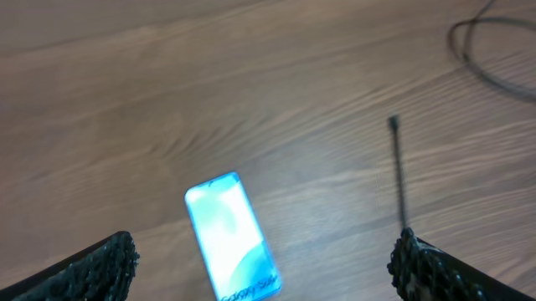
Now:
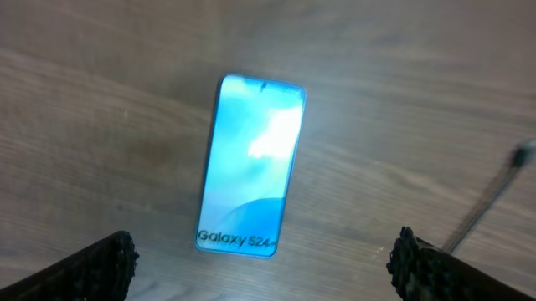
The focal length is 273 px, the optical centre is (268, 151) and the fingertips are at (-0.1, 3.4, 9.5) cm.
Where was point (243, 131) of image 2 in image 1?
[212, 215]
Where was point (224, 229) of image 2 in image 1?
[237, 287]
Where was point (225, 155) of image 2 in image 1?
[209, 236]
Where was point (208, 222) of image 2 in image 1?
[223, 290]
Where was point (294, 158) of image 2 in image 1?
[254, 213]
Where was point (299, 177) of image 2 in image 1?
[266, 222]
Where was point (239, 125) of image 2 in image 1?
[208, 213]
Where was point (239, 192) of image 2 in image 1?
[231, 256]
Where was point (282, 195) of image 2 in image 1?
[260, 239]
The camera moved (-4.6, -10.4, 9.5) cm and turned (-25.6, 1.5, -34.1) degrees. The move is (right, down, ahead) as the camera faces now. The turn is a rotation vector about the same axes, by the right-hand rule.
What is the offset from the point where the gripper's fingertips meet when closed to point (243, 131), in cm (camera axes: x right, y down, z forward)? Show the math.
In image 1: (212, 215)
Lens distortion: small
With the camera's turn undone = (212, 215) rotated by (25.6, -1.5, 34.1) degrees = (213, 52)
Shift in y = 52 - 131 = -79 px
Pixels from centre = 52 - 151 = -99 px
Depth = (focal length * move down - pixels from centre * move ahead) / shift = (273 * (-10.4) - (-99) * 9.5) / (-79) = (-2839.2 - (-940.5)) / (-79) = -1898.7 / (-79) = 24.0 cm
Right of the camera = (x - centre x) * depth / focal length = (243 - 268) * 24.0 / 273 = -2.2 cm
Down from the camera = (y - centre y) * depth / focal length = (131 - 151) * 24.0 / 273 = -1.8 cm
From the fingertips = (right, down, depth) - fingertips = (-2.2, -1.8, 24.0) - (-0.1, 3.4, 9.5) = (-2.1, -5.2, 14.5) cm
Would the fingertips close on that exact spot? no
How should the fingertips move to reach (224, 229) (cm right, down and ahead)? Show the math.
In image 1: (237, 287)
Lens distortion: small
With the camera's turn undone = (237, 287) rotated by (25.6, -1.5, 34.1) degrees = (202, 124)
Shift in y = 124 - 229 = -105 px
Pixels from centre = 124 - 151 = -27 px
Depth = (focal length * move down - pixels from centre * move ahead) / shift = (273 * (-10.4) - (-27) * 9.5) / (-105) = (-2839.2 - (-256.5)) / (-105) = -2582.7 / (-105) = 24.6 cm
Right of the camera = (x - centre x) * depth / focal length = (224 - 268) * 24.6 / 273 = -4.0 cm
Down from the camera = (y - centre y) * depth / focal length = (229 - 151) * 24.6 / 273 = 7.0 cm
From the fingertips = (right, down, depth) - fingertips = (-4.0, 7.0, 24.6) - (-0.1, 3.4, 9.5) = (-3.9, 3.6, 15.1) cm
Would the fingertips close on that exact spot? no
